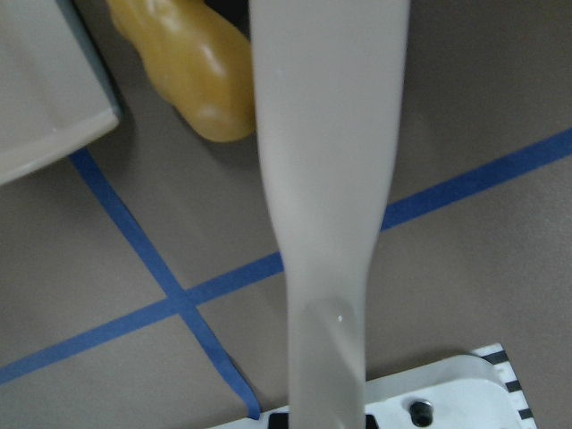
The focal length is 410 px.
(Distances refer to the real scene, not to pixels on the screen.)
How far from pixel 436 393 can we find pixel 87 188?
0.608ft

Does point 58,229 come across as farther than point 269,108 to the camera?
Yes

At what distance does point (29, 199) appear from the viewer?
0.19m

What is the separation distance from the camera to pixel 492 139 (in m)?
0.16

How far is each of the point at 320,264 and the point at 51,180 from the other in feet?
0.47

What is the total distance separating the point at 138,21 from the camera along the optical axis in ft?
0.43

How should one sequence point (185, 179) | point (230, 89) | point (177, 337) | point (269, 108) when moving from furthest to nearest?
point (177, 337) > point (185, 179) > point (230, 89) > point (269, 108)

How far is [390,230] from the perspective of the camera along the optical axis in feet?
0.58

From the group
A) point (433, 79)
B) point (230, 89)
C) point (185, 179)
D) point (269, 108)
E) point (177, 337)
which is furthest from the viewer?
point (177, 337)

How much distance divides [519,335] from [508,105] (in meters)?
0.11

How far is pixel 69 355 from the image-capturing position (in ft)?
0.75

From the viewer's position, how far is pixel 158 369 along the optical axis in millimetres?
225

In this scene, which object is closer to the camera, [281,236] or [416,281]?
[281,236]

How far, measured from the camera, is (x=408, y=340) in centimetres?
19.7

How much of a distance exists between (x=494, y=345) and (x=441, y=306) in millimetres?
33

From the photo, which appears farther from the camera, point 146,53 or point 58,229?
point 58,229

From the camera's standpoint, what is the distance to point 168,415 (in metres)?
0.24

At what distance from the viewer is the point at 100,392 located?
23.8 centimetres

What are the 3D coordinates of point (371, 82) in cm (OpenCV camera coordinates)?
(2.0, -3.2, 10.0)

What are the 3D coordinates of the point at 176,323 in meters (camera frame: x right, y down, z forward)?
(-0.057, 0.057, 0.211)

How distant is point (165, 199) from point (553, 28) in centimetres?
16.2

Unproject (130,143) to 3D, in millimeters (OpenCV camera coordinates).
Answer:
(-67, -30, 177)

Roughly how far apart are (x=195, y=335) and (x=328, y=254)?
0.13m
